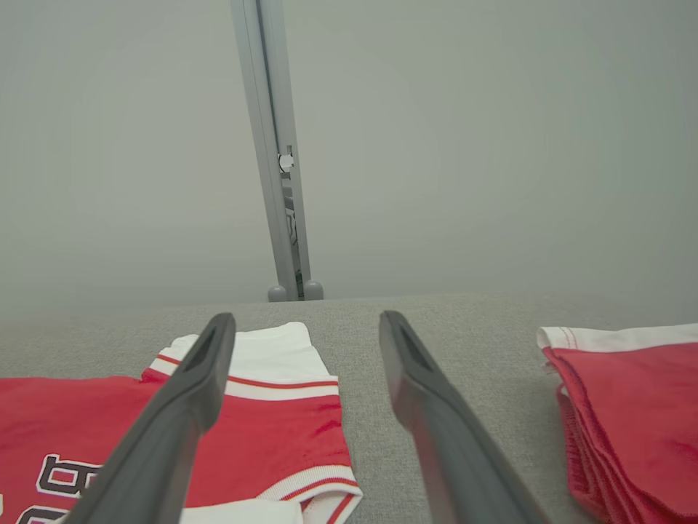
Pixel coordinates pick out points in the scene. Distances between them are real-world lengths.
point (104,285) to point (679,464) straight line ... 844 mm.
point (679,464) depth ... 159 mm.
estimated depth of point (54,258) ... 663 mm.
